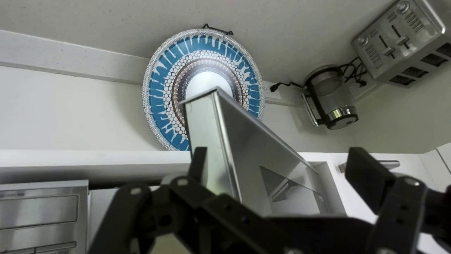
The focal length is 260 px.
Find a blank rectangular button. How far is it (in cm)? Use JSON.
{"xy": [39, 211], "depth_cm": 26.3}
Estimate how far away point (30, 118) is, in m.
0.628
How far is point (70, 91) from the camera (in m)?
0.706
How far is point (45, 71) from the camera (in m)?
0.688
